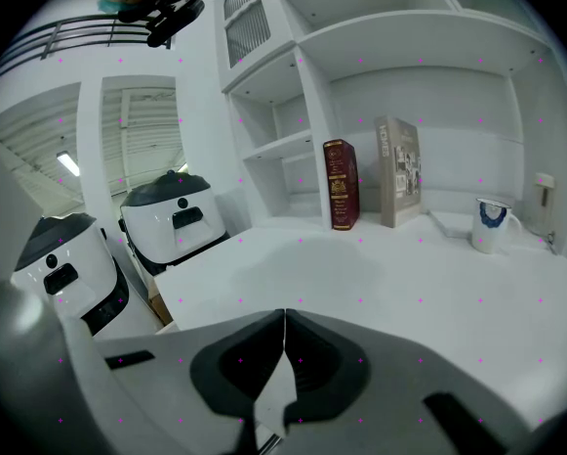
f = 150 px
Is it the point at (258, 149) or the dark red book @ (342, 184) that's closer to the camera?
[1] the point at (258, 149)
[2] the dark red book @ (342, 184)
2
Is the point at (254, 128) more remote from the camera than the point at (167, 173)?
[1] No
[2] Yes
1
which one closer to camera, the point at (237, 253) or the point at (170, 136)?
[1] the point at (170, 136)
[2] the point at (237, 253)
2
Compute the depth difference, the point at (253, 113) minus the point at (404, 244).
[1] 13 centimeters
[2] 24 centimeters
2
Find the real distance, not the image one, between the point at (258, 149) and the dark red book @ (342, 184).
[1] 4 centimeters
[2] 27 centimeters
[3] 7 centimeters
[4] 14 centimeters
2
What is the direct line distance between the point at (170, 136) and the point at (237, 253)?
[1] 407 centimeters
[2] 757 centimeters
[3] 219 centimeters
1
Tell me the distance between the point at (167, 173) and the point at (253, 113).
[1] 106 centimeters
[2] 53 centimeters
2
